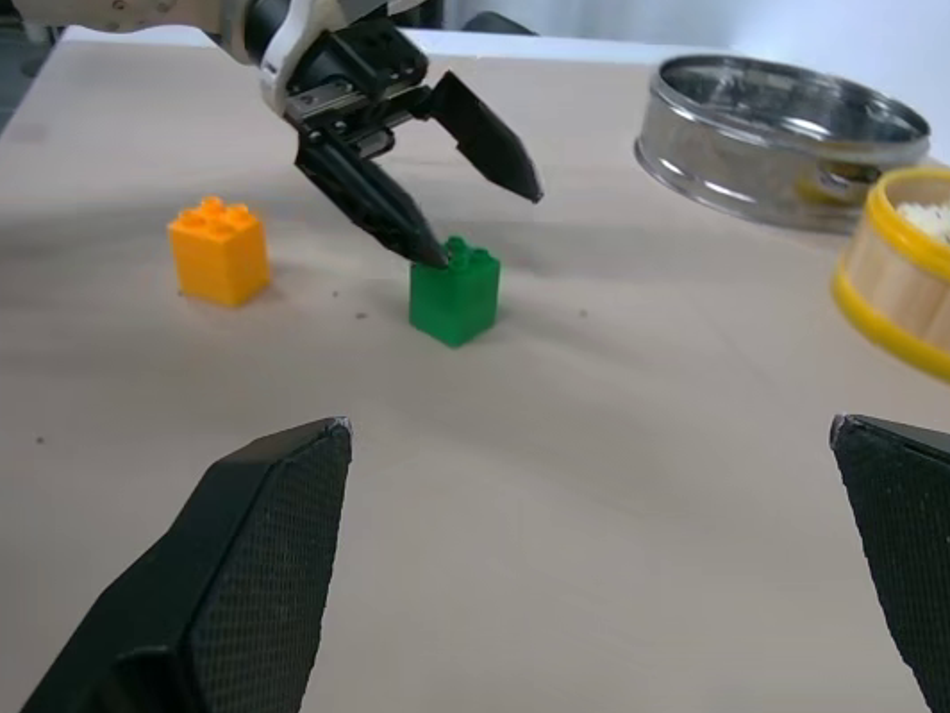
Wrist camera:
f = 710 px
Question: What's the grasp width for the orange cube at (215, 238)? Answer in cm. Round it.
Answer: Somewhere near 4 cm.

